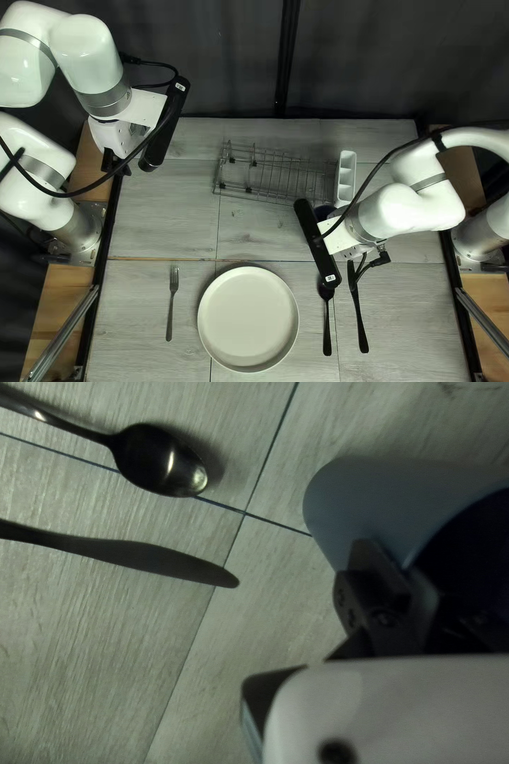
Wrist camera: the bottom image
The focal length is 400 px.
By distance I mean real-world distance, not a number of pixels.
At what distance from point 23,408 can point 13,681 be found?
210mm

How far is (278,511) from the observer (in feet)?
0.998

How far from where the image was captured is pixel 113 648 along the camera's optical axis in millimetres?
318

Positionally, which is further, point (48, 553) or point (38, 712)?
point (38, 712)

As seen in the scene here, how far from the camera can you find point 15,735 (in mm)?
332

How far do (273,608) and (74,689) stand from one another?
17.8 cm

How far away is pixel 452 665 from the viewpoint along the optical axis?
86mm

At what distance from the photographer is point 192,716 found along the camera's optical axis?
1.204 ft

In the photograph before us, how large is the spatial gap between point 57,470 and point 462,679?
0.837ft

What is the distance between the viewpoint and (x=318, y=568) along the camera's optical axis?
0.332m

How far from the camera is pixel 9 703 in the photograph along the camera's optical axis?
12.47 inches

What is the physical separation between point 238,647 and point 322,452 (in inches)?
6.71

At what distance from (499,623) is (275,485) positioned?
0.633 feet

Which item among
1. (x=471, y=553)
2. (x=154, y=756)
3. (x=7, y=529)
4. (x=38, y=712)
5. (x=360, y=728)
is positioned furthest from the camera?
(x=154, y=756)

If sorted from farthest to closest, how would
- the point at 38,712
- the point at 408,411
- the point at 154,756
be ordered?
the point at 154,756
the point at 38,712
the point at 408,411

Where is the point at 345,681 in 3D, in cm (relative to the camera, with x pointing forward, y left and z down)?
(8.1, -1.7, 2.1)

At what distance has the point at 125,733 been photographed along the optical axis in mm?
358

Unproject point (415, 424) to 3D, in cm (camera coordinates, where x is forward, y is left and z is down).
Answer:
(30.2, -11.5, -10.6)

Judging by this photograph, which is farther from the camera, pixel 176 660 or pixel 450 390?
pixel 176 660

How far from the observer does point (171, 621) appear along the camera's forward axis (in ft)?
1.052

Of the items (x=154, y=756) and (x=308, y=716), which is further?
(x=154, y=756)

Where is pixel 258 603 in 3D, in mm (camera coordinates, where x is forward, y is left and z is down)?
(333, -3, 24)

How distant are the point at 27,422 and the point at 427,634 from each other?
0.248 meters
